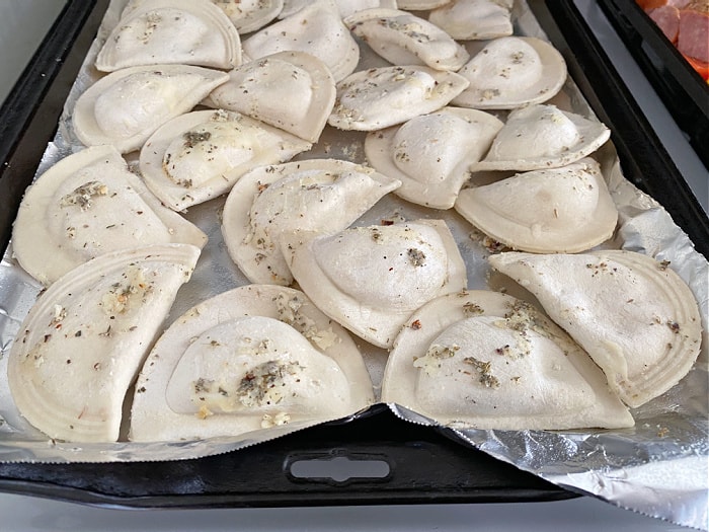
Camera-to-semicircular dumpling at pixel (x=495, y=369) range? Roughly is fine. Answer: 45 cm
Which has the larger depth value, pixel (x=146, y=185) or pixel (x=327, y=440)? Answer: pixel (x=146, y=185)
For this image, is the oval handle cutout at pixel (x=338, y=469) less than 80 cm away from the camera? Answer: yes
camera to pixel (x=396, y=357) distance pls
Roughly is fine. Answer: 47 cm
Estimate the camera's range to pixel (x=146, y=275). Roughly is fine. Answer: 49 cm
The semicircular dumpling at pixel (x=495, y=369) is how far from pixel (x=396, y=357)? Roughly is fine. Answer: 5 cm
